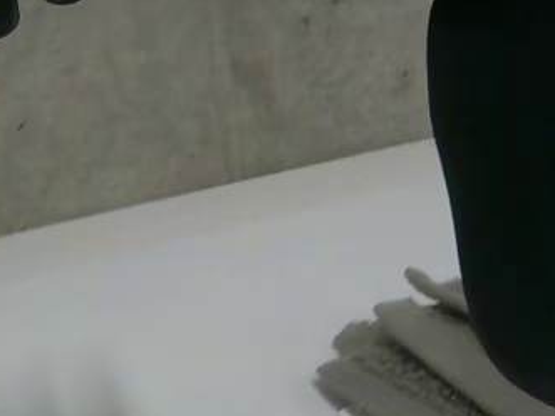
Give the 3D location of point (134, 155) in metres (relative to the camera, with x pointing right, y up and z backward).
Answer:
(-0.145, 0.054, -0.660)

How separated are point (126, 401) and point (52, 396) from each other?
4.5 cm

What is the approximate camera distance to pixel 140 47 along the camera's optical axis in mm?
642

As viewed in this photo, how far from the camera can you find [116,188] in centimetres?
65.9

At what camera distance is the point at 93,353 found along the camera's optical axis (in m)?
0.415

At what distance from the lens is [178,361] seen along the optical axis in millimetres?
413

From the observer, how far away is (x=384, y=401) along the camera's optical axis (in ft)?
1.184

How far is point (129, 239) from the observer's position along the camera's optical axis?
567 millimetres

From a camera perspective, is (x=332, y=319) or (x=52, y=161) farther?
(x=52, y=161)

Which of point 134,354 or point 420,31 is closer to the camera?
point 134,354

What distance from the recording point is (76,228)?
1.974ft

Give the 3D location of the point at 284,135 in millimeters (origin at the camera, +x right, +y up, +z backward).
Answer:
(6, 78, -723)

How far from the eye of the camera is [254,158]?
71.4 centimetres

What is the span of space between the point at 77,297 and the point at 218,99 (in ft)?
0.954

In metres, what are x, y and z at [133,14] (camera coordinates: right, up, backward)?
(-0.140, 0.187, -0.634)

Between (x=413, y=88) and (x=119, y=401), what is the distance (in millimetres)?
533

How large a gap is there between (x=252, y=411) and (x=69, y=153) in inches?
14.31

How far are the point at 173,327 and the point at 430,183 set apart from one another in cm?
33.1

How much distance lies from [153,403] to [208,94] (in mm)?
382

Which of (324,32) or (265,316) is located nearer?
(265,316)

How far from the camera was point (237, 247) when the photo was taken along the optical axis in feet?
1.816
